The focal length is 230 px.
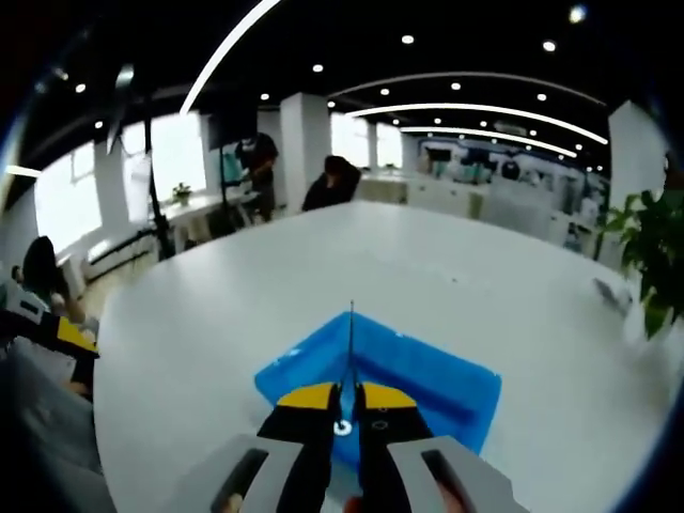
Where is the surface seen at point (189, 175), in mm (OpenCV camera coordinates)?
(-2934, -1835, 3259)

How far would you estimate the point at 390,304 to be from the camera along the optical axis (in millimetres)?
335

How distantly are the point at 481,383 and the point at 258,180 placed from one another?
2.681m

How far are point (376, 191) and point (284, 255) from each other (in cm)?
329.9

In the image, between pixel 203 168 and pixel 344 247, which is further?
pixel 203 168

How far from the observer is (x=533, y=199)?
94.6 cm

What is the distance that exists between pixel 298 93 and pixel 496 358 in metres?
4.469

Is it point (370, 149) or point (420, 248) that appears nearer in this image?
point (420, 248)

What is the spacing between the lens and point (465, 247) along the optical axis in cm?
53.8

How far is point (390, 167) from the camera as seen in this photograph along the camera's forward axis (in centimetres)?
536.9

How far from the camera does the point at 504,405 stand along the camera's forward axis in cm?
16.0

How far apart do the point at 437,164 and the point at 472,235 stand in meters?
5.103

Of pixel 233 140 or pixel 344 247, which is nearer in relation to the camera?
pixel 344 247

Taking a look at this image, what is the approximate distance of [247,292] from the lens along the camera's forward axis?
37.7 centimetres

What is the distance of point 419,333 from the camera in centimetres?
27.5

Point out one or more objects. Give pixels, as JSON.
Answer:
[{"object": "small ring", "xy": [343, 426]}]

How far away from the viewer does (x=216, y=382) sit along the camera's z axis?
20.4 centimetres

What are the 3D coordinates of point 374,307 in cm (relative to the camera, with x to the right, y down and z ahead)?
(4.4, 5.1, 33.0)
